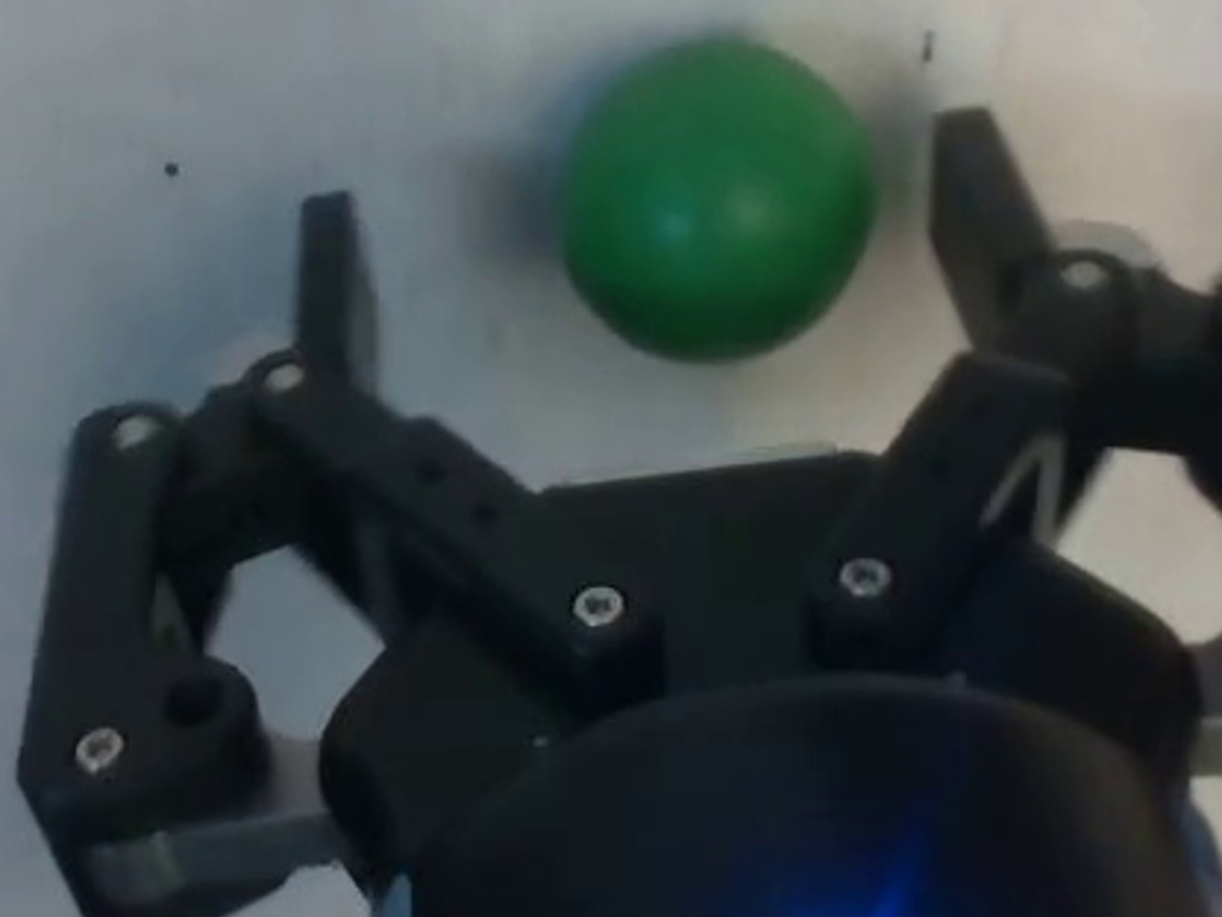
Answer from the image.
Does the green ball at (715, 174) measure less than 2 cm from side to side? no
